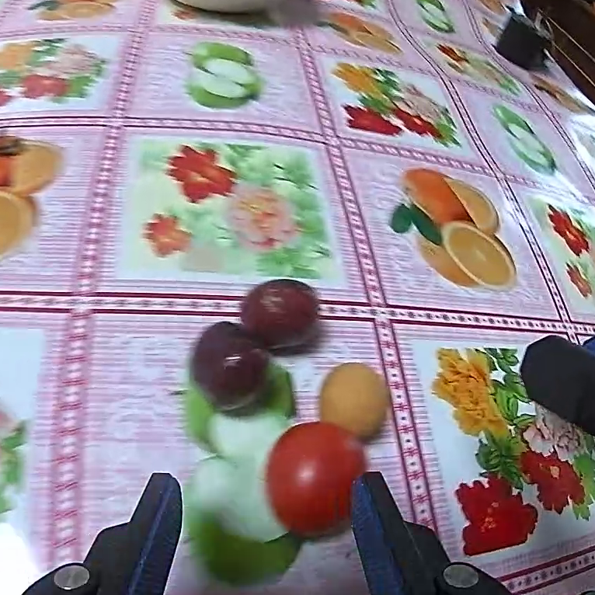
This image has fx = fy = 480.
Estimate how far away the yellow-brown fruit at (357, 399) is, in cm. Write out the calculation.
Actual size ≈ 2.6 cm
Edges: (323, 381), (390, 417)
Apparent size = √((390 − 323)² + (417 − 381)²) = 76 px
Depth = focal length × actual size / apparent size = 480 × 2.6 / 76 = 16.4 cm
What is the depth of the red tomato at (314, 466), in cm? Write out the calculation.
Actual size ≈ 3.5 cm
Edges: (293, 533), (329, 423)
Apparent size = √((329 − 293)² + (533 − 423)²) = 116 px
Depth = focal length × actual size / apparent size = 480 × 3.5 / 116 = 14.5 cm
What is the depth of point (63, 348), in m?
0.17
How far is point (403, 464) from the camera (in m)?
0.17
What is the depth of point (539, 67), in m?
0.44
